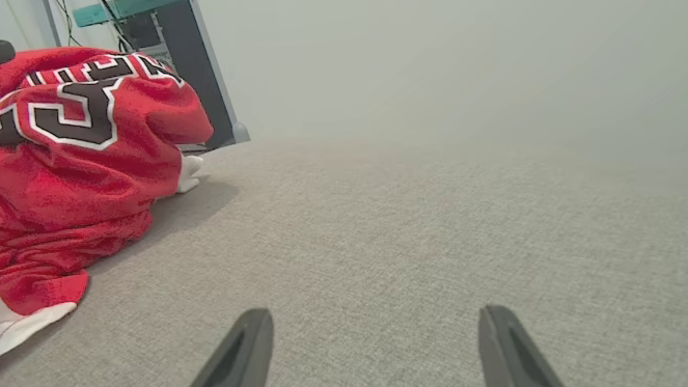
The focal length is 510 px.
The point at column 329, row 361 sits 18 centimeters from the camera.
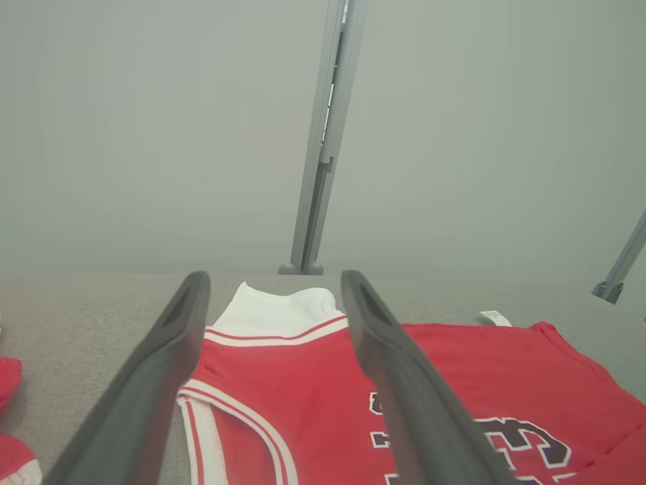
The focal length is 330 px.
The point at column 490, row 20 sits 71 centimeters from the camera.
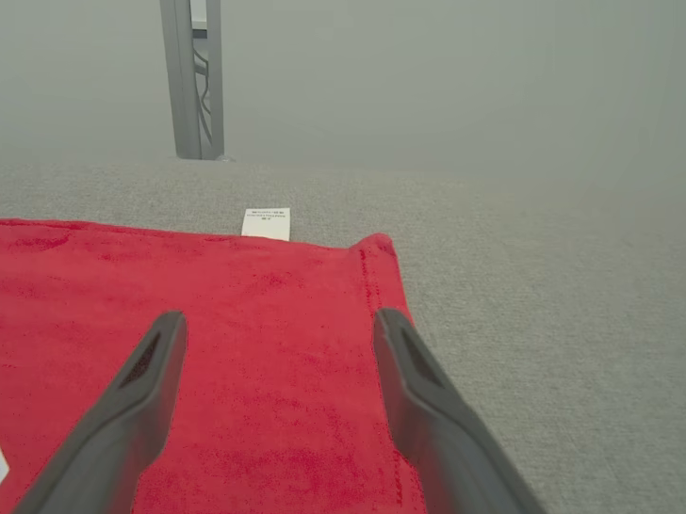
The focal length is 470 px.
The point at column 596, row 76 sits 64 centimeters from the camera.
